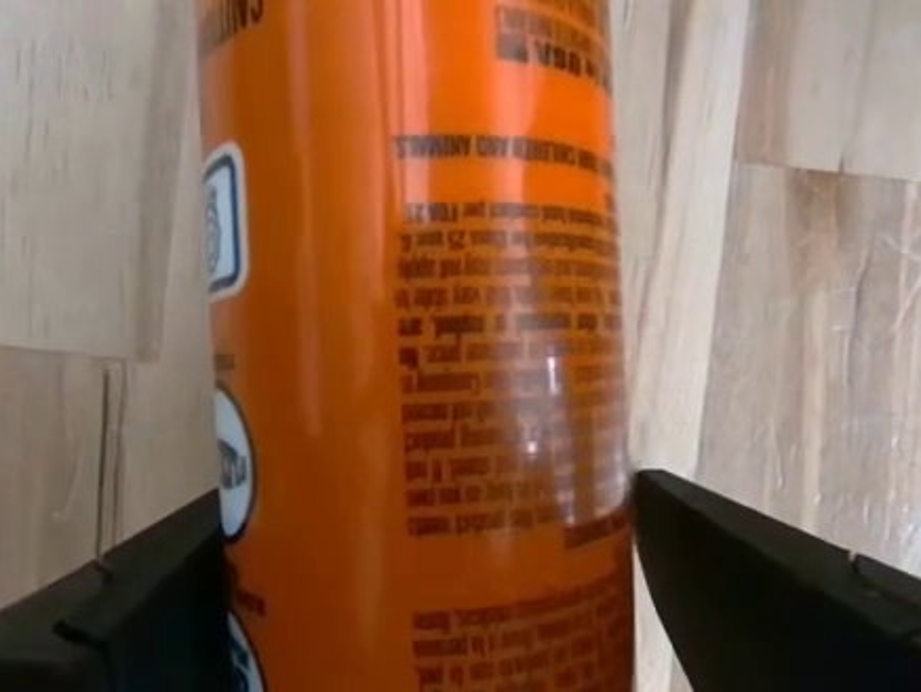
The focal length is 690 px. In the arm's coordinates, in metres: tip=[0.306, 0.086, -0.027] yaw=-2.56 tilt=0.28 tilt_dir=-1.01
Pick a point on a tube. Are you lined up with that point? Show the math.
Tube: pixel (418, 317)
Going straight down, the gripper lands at: (469, 496)
Gap right in the picture ≈ -0.009 m
Gap up in the picture ≈ 0.028 m
Picture right, in the arm's axes = (cos(yaw), sin(yaw)) = (cos(-2.56), sin(-2.56)) = (-0.836, -0.549)
Picture up, in the arm's axes = (-sin(yaw), cos(yaw)) = (0.549, -0.836)
Move = gap right · picture right + gap up · picture up = -0.009 · (-0.836, -0.549) + 0.028 · (0.549, -0.836) = (0.023, -0.018) m
Goal = tip + move = (0.306, 0.086) + (0.023, -0.018) = (0.329, 0.068) m
Distance to move = √(0.023² + (-0.018)²) = 0.029 m
Lined up (within 0.02 m)? 0.029 ≥ 0.02, so no
